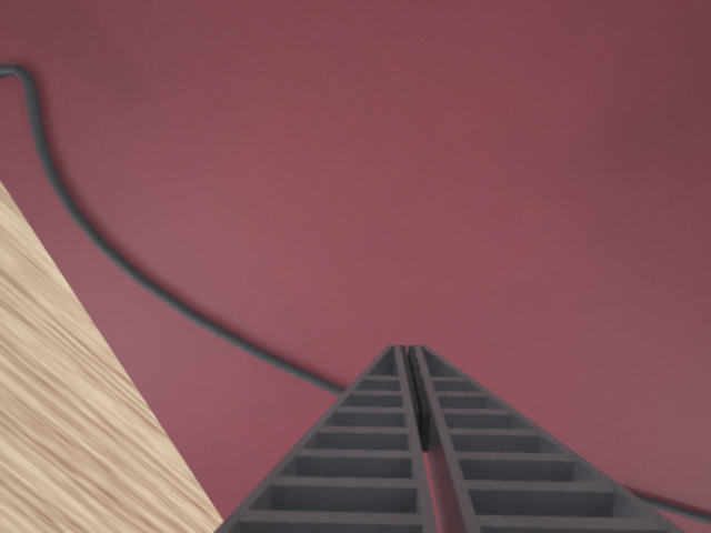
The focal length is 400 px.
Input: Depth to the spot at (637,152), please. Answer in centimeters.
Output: 14.7 centimeters
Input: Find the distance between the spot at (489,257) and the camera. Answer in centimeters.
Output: 15.9 centimeters
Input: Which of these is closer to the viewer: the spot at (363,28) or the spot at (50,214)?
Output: the spot at (363,28)
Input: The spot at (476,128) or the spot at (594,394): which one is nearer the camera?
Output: the spot at (476,128)
